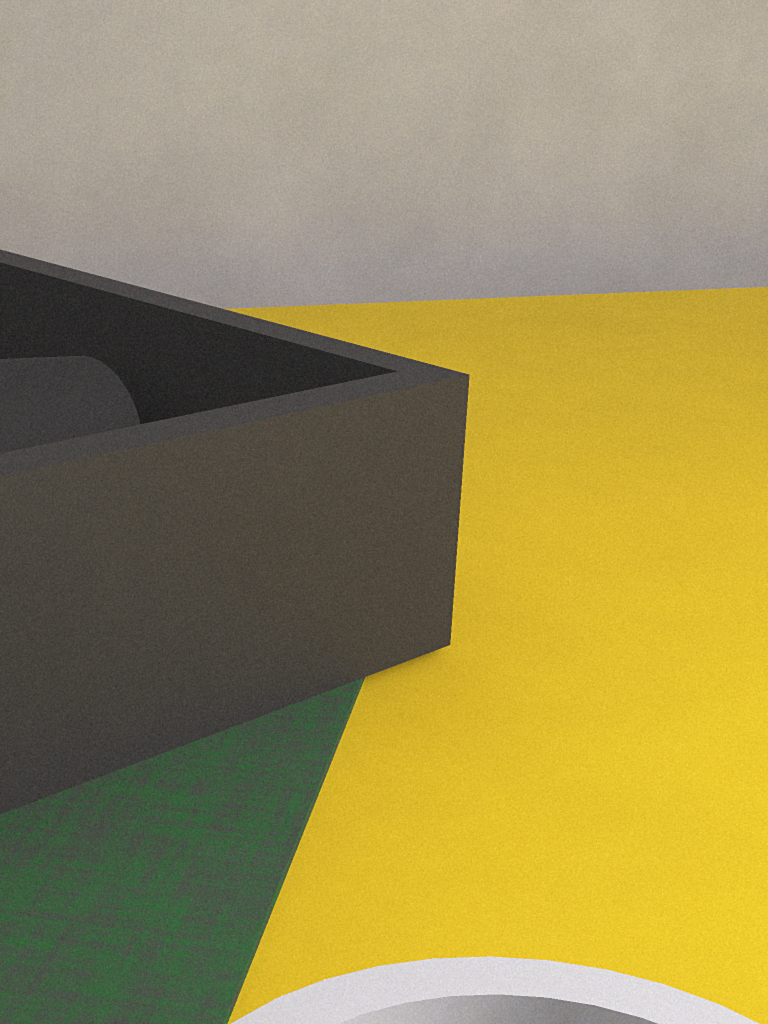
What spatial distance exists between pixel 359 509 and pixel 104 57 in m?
0.529

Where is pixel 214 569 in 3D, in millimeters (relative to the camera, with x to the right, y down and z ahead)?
(-39, 13, 411)

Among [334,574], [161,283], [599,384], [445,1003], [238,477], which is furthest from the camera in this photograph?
[161,283]

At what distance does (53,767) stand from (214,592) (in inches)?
2.14

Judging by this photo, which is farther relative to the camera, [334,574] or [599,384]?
[599,384]

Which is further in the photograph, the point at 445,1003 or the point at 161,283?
the point at 161,283

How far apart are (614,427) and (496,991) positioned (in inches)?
19.13

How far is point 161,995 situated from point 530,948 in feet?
0.240

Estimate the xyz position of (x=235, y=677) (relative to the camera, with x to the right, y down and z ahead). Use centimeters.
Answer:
(-3.5, 3.9, 42.6)

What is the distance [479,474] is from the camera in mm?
647

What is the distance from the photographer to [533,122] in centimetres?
101.5

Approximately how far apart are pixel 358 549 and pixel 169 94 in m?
0.535

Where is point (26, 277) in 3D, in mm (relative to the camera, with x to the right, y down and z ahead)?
(-111, -73, 562)

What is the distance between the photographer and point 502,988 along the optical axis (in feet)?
0.818

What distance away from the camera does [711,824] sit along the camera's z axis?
1.318ft

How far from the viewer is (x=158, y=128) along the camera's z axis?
92.5 centimetres

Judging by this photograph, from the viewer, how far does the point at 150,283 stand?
3.113 ft

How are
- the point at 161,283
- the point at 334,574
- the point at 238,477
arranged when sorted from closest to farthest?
the point at 238,477 < the point at 334,574 < the point at 161,283

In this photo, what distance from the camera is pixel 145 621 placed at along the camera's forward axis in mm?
400

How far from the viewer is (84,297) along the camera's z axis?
0.544 m

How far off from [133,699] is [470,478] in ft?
0.852

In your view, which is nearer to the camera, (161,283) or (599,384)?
(599,384)

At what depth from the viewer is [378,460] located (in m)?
0.444
